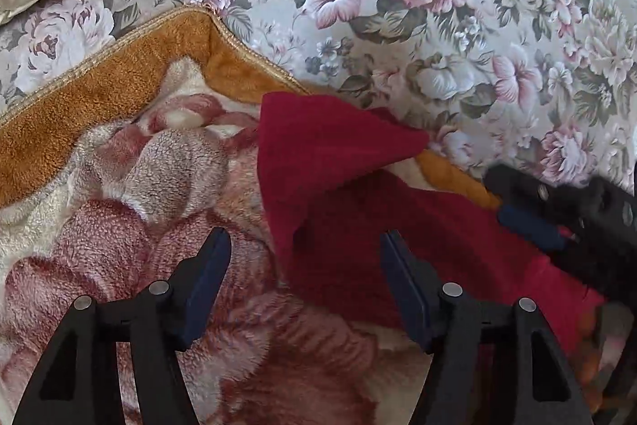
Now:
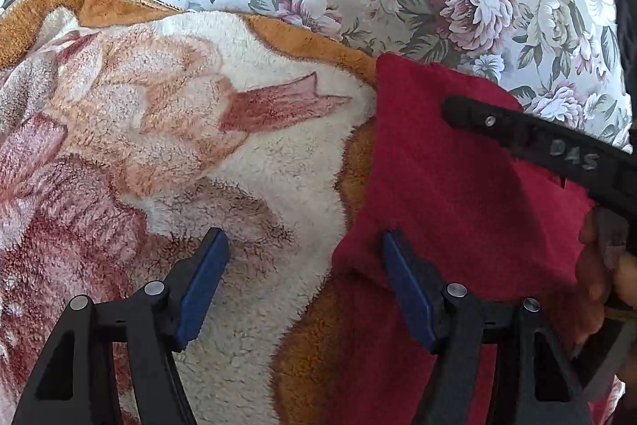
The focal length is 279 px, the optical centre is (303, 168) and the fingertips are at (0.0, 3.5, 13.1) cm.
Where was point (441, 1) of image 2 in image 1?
[543, 153]
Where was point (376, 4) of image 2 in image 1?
[500, 149]
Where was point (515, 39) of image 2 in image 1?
[581, 182]
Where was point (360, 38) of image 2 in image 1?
[479, 171]
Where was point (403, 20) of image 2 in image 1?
[515, 163]
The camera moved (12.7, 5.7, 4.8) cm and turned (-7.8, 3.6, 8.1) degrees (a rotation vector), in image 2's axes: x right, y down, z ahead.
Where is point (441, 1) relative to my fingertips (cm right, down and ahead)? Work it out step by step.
Same point in image 1: (543, 153)
Lens distortion: too large to triangulate
Estimated depth: about 18.4 cm
Right of the camera: about 11.6 cm
Down from the camera: about -14.1 cm
Offset = (right, down, depth) - fingertips = (11.6, -14.1, 18.4) - (0.0, 3.5, 13.1) = (11.6, -17.6, 5.3) cm
Would closing now pinch that exact spot? no
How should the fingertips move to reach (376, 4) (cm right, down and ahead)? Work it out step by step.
Same point in image 1: (500, 149)
Lens distortion: too large to triangulate
Estimated depth: about 20.3 cm
Right of the camera: about 6.2 cm
Down from the camera: about -13.9 cm
Offset = (right, down, depth) - fingertips = (6.2, -13.9, 20.3) - (0.0, 3.5, 13.1) = (6.2, -17.4, 7.2) cm
Would closing now pinch that exact spot? no
